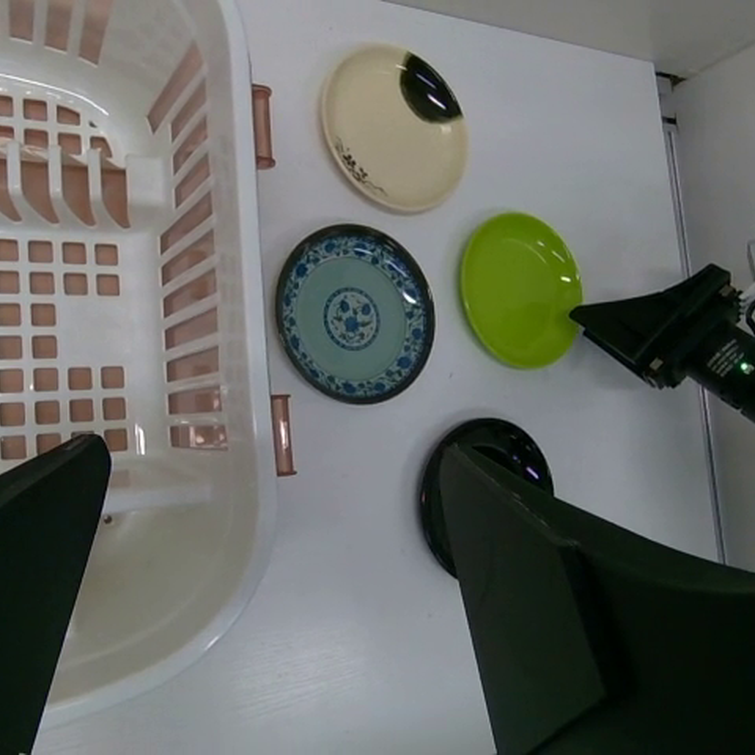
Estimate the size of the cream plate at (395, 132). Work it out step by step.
True span ≈ 15.1 cm
Edge pixels: (336, 69), (455, 188)
Span in pixels = sqrt((455 - 336)^2 + (188 - 69)^2) = 168 px
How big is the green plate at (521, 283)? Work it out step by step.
True span ≈ 14.9 cm
Edge pixels: (521, 214), (521, 367)
Span in pixels = 367 - 214 = 153 px
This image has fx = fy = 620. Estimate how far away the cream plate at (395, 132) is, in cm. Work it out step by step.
Depth = focal length * true span / span in pixels = 620 * 15.1 / 168 = 55.7 cm
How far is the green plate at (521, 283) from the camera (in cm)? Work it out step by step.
Depth = focal length * true span / span in pixels = 620 * 14.9 / 153 = 60.4 cm
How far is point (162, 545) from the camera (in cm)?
36.9
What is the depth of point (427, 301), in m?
0.543
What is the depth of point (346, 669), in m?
0.497
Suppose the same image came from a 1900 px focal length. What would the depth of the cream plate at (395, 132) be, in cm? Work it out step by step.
Depth = focal length * true span / span in pixels = 1900 * 15.1 / 168 = 170.8 cm
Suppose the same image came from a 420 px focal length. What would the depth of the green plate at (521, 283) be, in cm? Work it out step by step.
Depth = focal length * true span / span in pixels = 420 * 14.9 / 153 = 40.9 cm
